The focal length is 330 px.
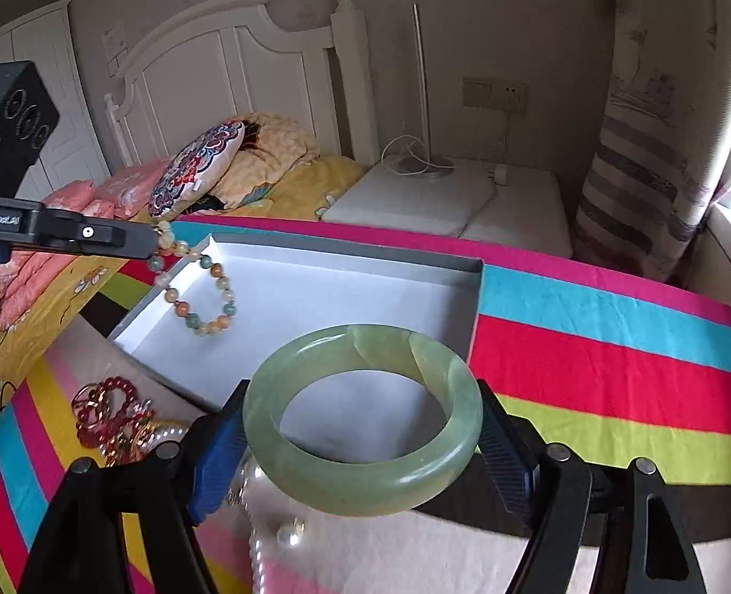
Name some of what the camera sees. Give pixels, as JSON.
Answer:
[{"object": "pearl necklace", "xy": [255, 563]}, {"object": "pale green jade bangle", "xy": [365, 419]}, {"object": "bead bracelet", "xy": [202, 291]}]

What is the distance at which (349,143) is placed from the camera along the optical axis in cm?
93.5

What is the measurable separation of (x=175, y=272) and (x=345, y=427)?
239mm

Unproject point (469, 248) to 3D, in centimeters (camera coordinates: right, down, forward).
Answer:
(10.1, -4.7, 30.5)

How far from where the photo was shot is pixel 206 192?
2.463 feet

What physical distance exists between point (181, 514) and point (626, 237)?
27.09 inches

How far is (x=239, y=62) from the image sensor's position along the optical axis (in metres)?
0.83

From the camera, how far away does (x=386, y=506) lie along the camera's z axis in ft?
0.22

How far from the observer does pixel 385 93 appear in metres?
0.80

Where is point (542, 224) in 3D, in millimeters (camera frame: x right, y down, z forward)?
(349, -142, 569)

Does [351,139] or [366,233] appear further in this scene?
[351,139]

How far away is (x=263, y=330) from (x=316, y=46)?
88.7 centimetres

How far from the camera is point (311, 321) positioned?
10.11 inches

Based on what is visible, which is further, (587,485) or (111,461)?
(111,461)

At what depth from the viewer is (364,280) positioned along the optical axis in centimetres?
28.4

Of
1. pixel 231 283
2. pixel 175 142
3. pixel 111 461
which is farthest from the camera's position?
pixel 175 142

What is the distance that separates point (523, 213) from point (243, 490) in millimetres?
658

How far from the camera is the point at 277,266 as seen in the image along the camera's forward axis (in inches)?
12.49
